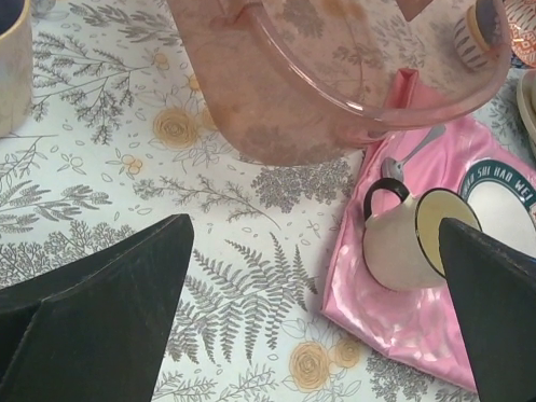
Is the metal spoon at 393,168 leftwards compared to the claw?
no

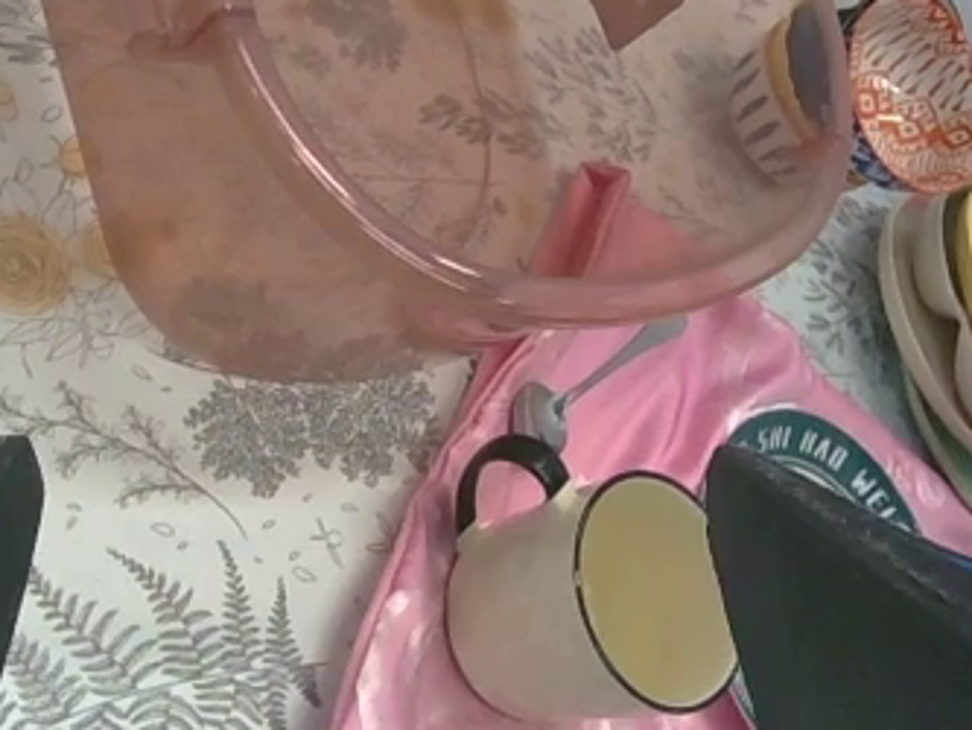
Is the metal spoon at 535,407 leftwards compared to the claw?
no

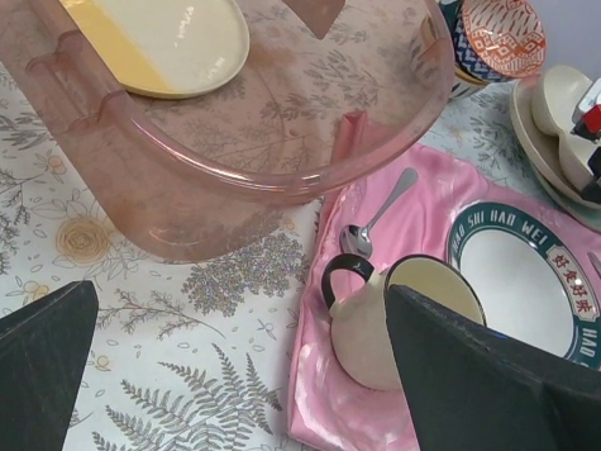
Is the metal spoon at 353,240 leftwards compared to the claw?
no

